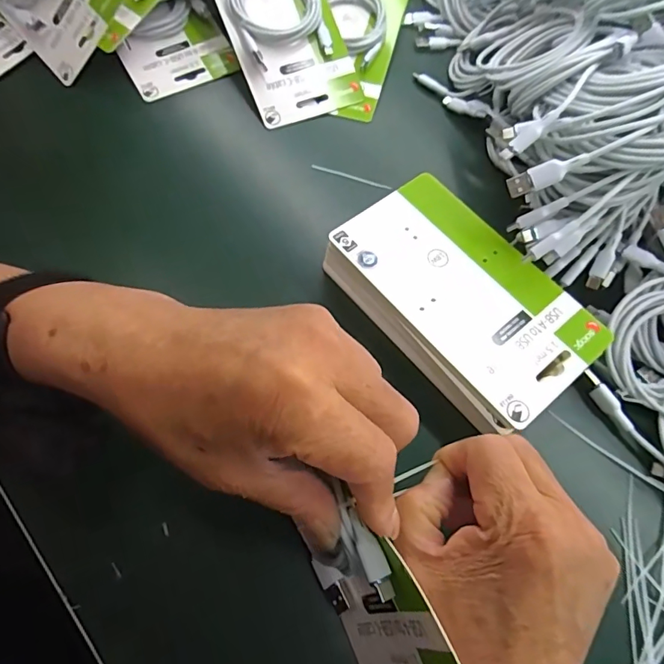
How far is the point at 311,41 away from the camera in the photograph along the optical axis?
1.427 feet

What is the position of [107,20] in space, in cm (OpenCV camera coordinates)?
(-20.7, -28.7, 43.2)

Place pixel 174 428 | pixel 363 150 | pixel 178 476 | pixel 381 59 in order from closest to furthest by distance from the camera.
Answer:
pixel 174 428
pixel 178 476
pixel 381 59
pixel 363 150

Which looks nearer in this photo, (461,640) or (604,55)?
(461,640)

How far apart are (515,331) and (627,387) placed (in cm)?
8.9

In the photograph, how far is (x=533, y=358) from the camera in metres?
0.300

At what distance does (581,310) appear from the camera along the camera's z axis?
313 mm

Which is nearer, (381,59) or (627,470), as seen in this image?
(627,470)

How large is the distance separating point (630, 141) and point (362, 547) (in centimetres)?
27.4

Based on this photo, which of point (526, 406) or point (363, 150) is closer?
point (526, 406)

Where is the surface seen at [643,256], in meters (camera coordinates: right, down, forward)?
(0.215, -0.052, 0.323)

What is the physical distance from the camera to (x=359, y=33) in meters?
0.464

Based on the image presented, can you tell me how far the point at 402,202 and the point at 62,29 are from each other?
36.5 cm

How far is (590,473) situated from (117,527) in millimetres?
301

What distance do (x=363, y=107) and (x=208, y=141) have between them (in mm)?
301

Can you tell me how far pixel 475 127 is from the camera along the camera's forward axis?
1.396 feet

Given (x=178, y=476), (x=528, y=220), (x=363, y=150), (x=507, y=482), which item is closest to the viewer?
(x=507, y=482)

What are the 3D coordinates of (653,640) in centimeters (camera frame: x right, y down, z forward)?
(18.3, 17.5, 26.7)

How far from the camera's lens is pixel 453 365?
30.0 centimetres

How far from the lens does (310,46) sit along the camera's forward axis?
43.6 cm

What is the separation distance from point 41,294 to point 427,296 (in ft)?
0.727

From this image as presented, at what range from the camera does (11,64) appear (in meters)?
0.448

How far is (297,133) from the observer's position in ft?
2.183
